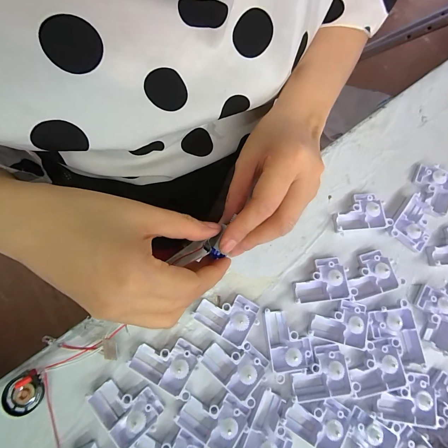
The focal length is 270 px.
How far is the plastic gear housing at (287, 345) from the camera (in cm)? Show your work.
Edge pixels: (280, 311), (290, 373)
Real size ≈ 5.1 cm
Size in the image = √((290 - 280)² + (373 - 311)²) = 63 px
Depth = focal length · real size / size in the image = 270 · 5.1 / 63 = 21.9 cm
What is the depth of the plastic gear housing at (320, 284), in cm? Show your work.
Edge pixels: (293, 284), (348, 284)
Real size ≈ 4.7 cm
Size in the image = 348 - 293 = 55 px
Depth = focal length · real size / size in the image = 270 · 4.7 / 55 = 23.1 cm
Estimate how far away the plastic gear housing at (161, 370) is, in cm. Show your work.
Edge pixels: (138, 347), (188, 378)
Real size ≈ 4.5 cm
Size in the image = √((188 - 138)² + (378 - 347)²) = 59 px
Depth = focal length · real size / size in the image = 270 · 4.5 / 59 = 20.6 cm
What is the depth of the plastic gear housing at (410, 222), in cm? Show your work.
Edge pixels: (419, 194), (391, 234)
Real size ≈ 4.6 cm
Size in the image = √((419 - 391)² + (234 - 194)²) = 49 px
Depth = focal length · real size / size in the image = 270 · 4.6 / 49 = 25.3 cm
